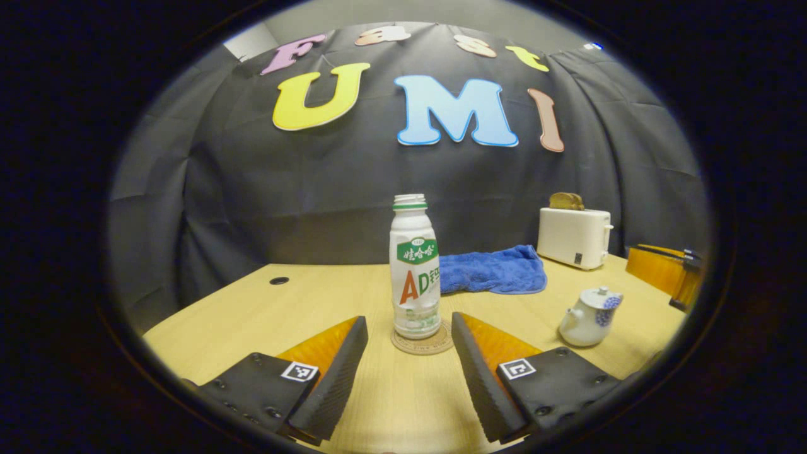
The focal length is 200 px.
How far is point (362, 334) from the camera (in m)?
0.12
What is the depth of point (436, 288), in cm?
22.5
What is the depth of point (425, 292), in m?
0.21
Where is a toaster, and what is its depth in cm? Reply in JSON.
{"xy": [572, 229], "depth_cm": 38.1}
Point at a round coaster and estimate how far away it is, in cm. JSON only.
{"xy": [438, 342], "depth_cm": 21.6}
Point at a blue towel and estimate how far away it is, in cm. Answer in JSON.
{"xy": [505, 272], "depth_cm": 38.4}
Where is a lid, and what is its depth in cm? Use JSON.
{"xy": [407, 200], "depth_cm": 21.2}
